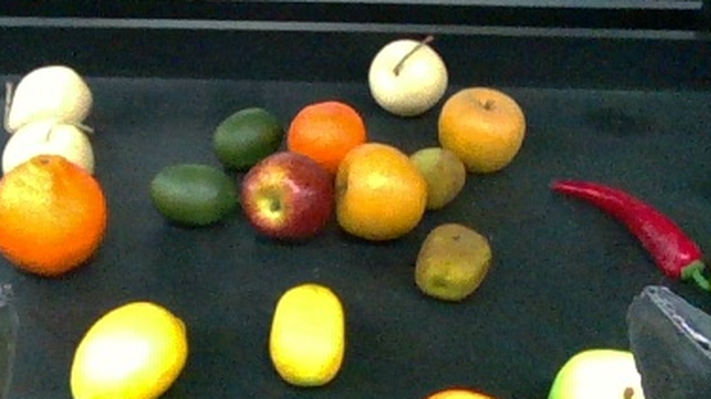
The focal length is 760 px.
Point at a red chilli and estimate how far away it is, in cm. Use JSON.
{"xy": [681, 260], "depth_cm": 67.3}
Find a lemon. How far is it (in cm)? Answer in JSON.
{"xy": [131, 354], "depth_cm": 54.7}
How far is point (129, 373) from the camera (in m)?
0.541
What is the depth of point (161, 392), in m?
0.563
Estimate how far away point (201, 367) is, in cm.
60.3
